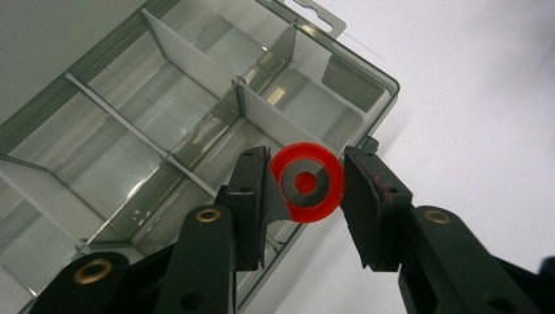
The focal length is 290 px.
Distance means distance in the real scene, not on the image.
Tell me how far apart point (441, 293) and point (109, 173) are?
168mm

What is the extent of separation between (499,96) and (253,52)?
169 mm

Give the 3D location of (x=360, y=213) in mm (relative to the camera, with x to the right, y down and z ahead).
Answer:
(23, 16, 81)

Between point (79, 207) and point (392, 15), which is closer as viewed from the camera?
point (79, 207)

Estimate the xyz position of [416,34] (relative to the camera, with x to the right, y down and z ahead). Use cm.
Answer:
(9.9, -8.7, 20.0)

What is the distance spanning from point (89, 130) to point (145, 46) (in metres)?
0.063

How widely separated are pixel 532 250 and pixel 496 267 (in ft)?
0.525

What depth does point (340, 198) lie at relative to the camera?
3.48 inches

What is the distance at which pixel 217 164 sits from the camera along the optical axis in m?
0.165

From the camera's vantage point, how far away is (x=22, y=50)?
0.581 feet

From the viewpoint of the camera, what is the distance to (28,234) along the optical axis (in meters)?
0.150

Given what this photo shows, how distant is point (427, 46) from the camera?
0.650 ft

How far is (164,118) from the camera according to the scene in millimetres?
171

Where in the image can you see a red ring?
(308, 183)

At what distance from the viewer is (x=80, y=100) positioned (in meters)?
0.170

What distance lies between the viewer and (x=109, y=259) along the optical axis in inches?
2.30

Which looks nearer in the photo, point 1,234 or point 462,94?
point 1,234

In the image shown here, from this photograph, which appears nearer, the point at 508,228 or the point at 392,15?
the point at 508,228

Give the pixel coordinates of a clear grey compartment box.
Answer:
[190, 62]
